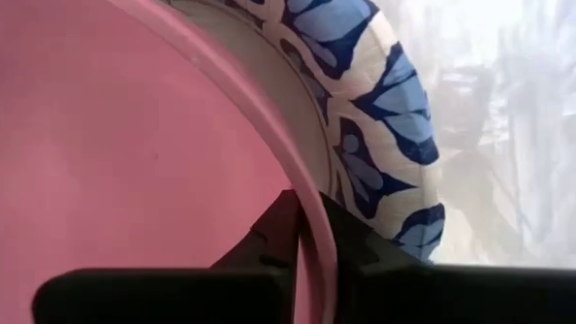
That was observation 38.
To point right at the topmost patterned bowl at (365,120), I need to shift 1.7 centimetres right and 3.2 centimetres up.
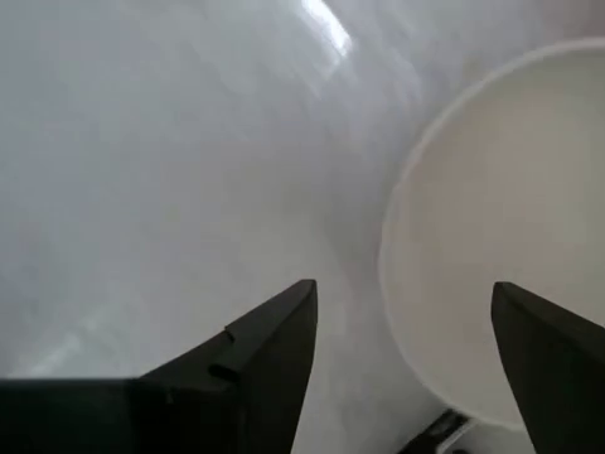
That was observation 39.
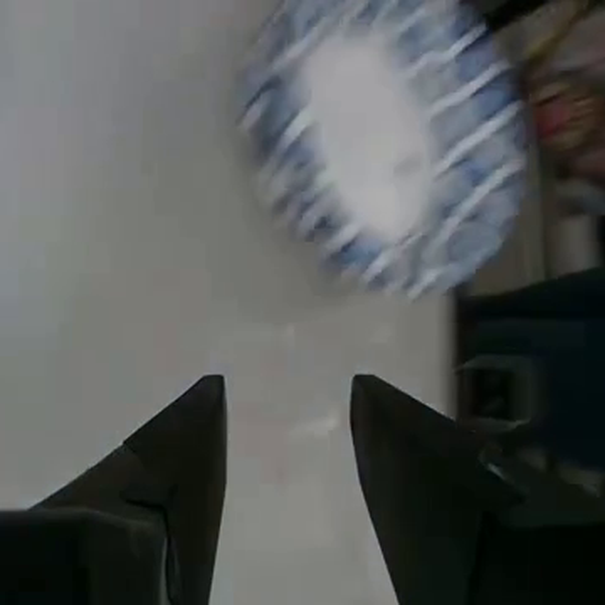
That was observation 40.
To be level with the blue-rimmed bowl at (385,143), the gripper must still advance 26.6 centimetres.
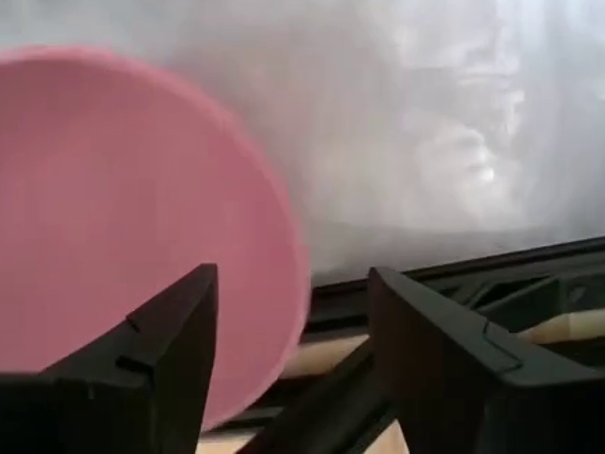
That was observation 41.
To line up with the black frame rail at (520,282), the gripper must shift right.
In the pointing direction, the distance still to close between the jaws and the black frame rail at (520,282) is 5.3 centimetres.
